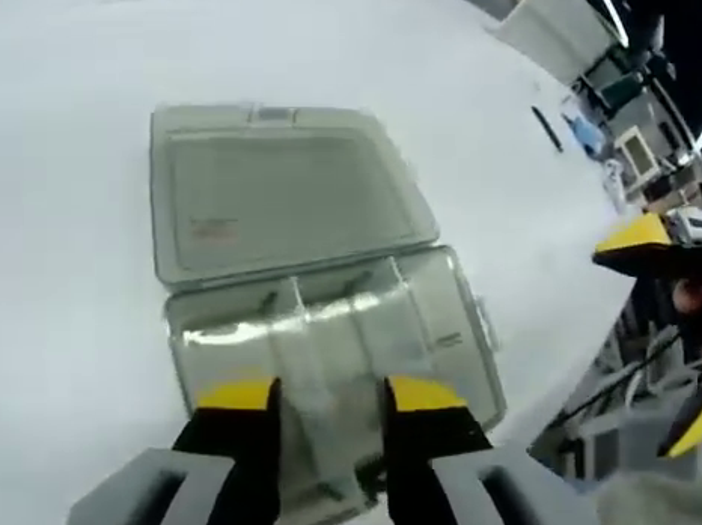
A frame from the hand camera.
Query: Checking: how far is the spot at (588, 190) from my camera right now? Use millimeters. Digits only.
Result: 552
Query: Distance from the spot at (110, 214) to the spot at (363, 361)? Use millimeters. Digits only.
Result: 177
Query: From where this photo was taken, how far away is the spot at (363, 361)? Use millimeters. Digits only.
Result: 190
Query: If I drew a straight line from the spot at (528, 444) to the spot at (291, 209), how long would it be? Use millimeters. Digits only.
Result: 289
